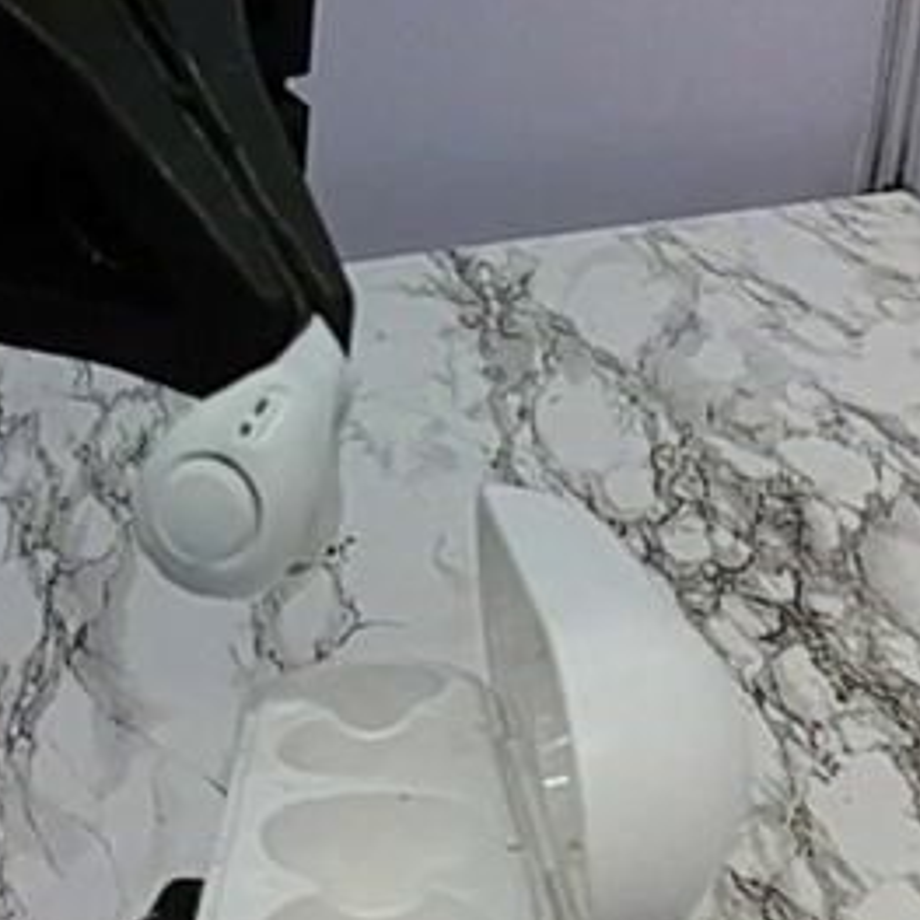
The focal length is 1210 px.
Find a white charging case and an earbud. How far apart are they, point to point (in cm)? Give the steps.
White charging case: at (439, 834), depth ≈ 8.0 cm
Earbud: at (243, 484), depth ≈ 10.3 cm
Difference across the image ≈ 2.7 cm
Depth difference = 10.3 − 8.0 = 2.3 cm
Distance = √(difference across the image² + depth difference²) = √(2.7² + 2.3²) = 3.5 cm
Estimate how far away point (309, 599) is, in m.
0.481
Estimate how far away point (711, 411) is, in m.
0.592
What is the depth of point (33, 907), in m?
0.352
